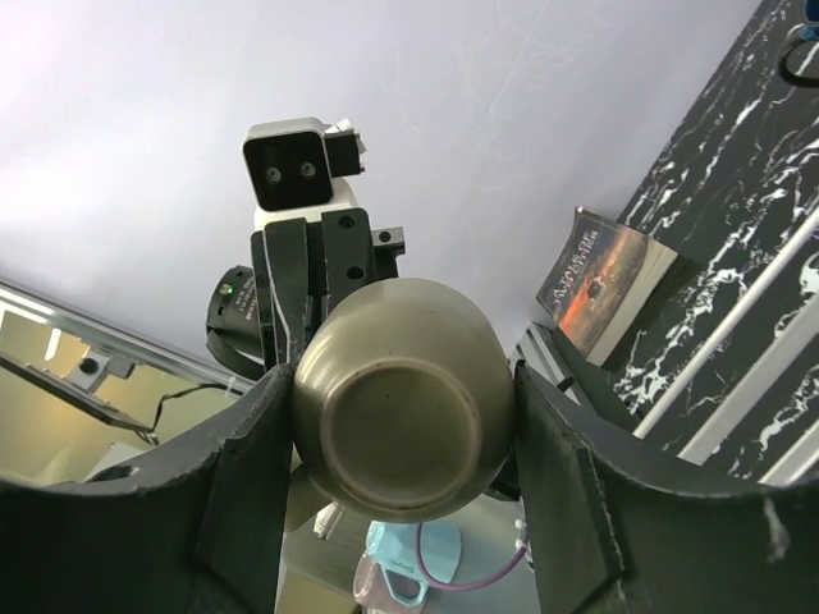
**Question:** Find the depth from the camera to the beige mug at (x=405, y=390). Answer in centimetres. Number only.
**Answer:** 11.2

